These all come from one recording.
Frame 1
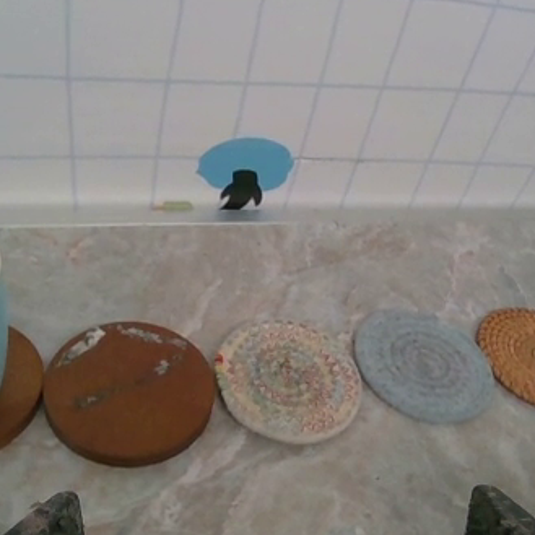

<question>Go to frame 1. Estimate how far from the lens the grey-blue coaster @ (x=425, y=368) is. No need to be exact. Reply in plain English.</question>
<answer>I'd say 19 in.</answer>
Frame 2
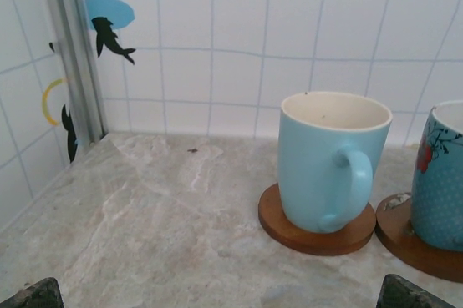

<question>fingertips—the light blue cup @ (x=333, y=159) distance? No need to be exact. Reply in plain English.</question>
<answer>About 6 in straight-line.</answer>
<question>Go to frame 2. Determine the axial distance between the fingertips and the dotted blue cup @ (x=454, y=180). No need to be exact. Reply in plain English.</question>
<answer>It's 5 in.</answer>
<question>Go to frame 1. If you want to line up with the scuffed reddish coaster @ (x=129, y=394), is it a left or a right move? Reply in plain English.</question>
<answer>Left, no doubt.</answer>
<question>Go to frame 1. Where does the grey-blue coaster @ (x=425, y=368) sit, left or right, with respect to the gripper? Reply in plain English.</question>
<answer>It's right for the grey-blue coaster @ (x=425, y=368).</answer>
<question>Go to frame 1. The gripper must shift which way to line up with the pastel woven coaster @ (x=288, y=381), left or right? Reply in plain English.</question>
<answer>Right, that's it.</answer>
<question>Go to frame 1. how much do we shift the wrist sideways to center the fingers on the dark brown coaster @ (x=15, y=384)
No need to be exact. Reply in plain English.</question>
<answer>6 in to the left, roughly.</answer>
